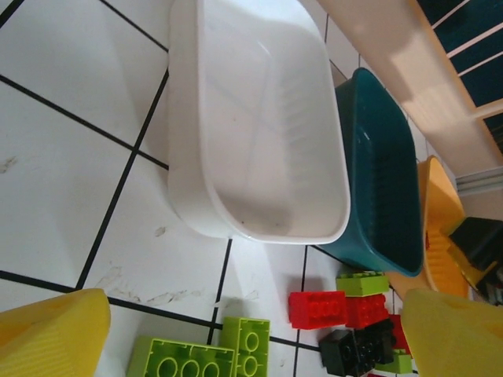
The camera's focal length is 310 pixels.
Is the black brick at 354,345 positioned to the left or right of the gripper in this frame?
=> right
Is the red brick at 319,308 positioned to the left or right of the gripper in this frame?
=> right
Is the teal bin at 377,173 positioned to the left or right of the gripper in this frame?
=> right
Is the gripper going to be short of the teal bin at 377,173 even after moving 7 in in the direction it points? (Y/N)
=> Y
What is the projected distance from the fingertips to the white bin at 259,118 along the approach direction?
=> Estimated 25.2 cm.
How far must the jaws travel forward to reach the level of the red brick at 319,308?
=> 14.1 cm from the fingertips.
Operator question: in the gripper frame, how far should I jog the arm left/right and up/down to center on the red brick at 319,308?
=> It's 6.2 cm right and 15.4 cm down in the gripper's frame.
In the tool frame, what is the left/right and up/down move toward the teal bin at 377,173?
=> To center the teal bin at 377,173 on the tool axis, the gripper moves 18.7 cm right and 11.1 cm down.
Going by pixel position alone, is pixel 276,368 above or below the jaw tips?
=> In the picture, pixel 276,368 is below the jaw tips.
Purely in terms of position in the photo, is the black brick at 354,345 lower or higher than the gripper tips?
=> In the photo, the black brick at 354,345 appears lower than the gripper tips.
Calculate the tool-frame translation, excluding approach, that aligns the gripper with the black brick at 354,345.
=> Shift 10.1 cm right and 20.3 cm down.
